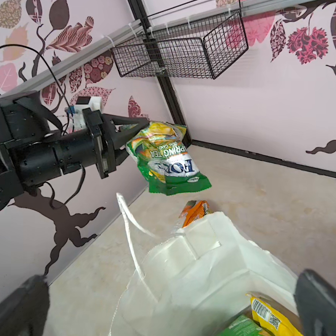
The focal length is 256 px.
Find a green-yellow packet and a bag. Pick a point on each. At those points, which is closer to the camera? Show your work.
Green-yellow packet: at (169, 159), depth ≈ 40.5 cm
Bag: at (192, 279), depth ≈ 36.6 cm
Depths: 36.6 < 40.5
Answer: bag
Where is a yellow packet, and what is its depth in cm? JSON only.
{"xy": [275, 317], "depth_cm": 36.6}
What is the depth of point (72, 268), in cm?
71.3
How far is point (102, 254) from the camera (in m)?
0.718
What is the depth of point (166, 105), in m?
0.980
